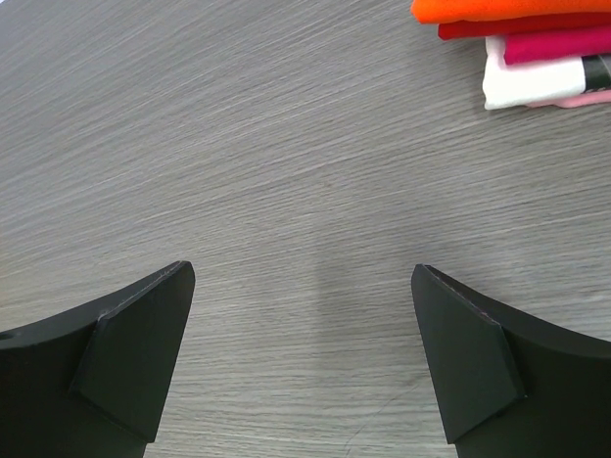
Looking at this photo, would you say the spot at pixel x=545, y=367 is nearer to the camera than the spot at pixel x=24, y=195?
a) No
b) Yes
b
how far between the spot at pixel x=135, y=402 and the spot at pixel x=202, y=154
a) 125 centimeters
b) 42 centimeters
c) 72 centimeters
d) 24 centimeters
d
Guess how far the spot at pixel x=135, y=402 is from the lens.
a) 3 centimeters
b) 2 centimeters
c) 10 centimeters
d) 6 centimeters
c
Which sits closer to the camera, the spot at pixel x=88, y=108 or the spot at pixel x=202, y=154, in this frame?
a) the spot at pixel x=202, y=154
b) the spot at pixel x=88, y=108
a
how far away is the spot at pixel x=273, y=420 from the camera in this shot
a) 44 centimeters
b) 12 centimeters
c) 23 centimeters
c
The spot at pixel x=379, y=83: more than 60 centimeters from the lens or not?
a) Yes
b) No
b
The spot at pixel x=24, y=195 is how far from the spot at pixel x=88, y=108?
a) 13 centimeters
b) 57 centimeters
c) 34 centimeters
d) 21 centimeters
a
